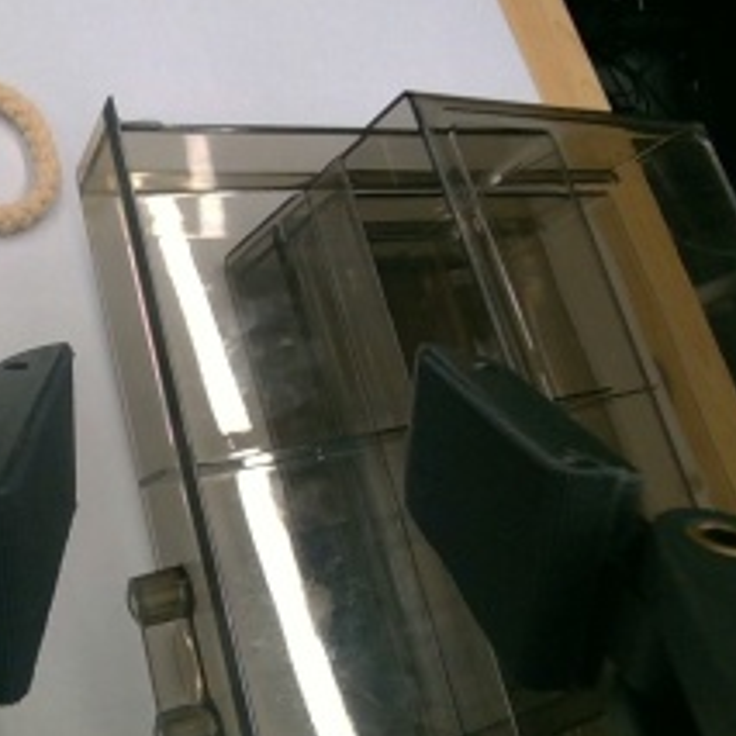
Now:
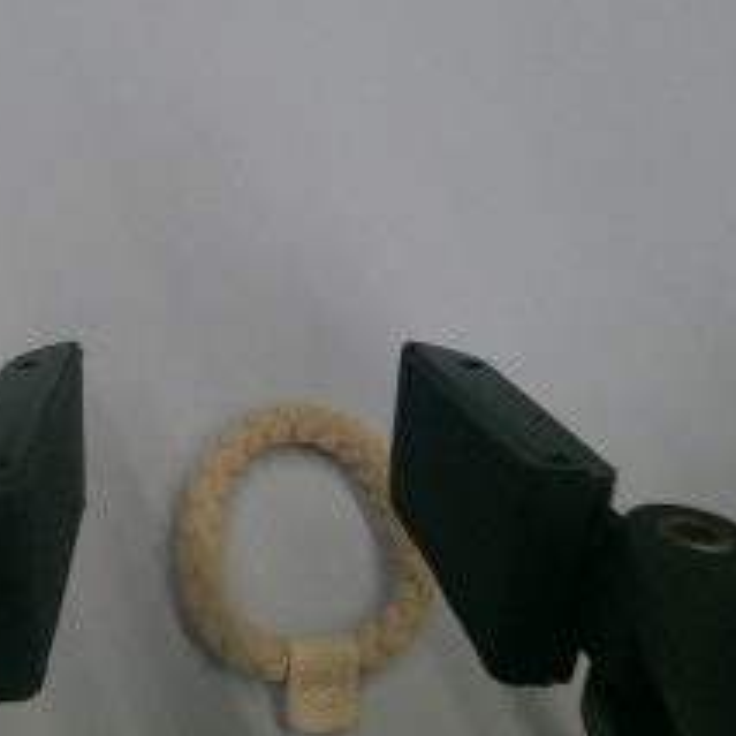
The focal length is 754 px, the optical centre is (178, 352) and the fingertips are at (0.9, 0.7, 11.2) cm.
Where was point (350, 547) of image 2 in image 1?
[8, 170]
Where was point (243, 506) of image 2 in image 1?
out of view
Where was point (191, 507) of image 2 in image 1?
out of view
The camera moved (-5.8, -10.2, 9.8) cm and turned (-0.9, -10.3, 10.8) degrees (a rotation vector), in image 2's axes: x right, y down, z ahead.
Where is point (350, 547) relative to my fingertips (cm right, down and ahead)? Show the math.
In image 1: (8, 170)
Lens distortion: small
With the camera's turn undone = (8, 170) rotated by (0.9, 10.3, -10.8) degrees = (114, 184)
Shift in y = 184 − 547 = -363 px
Pixels from centre = 184 − 352 = -168 px
Depth = (focal length × move down − pixels from centre × move ahead) ÷ shift = (754 × (-10.2) − (-168) × 9.8) ÷ (-363) = (-7690.8 − (-1646.4)) ÷ (-363) = -6044.4 ÷ (-363) = 16.7 cm
Right of the camera = (x − centre x) × depth ÷ focal length = (350 − 178) × 16.7 ÷ 754 = 3.8 cm
Down from the camera = (y − centre y) × depth ÷ focal length = (547 − 352) × 16.7 ÷ 754 = 4.3 cm
From the fingertips = (right, down, depth) − fingertips = (3.8, 4.3, 16.7) − (0.9, 0.7, 11.2) = (2.9, 3.6, 5.5) cm
Between the fingers? no
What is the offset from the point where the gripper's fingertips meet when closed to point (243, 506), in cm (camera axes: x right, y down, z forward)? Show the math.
In image 1: out of view, so can't triangulate
Depth by eye ≈ 15.8 cm
Right of the camera = (x − centre x) × depth ÷ focal length = (243 − 178) × 15.8 ÷ 754 = 1.4 cm
Down from the camera = (y − centre y) × depth ÷ focal length = (506 − 352) × 15.8 ÷ 754 = 3.2 cm
From the fingertips = (right, down, depth) − fingertips = (1.4, 3.2, 15.8) − (0.9, 0.7, 11.2) = (0.5, 2.5, 4.6) cm
Between the fingers? no
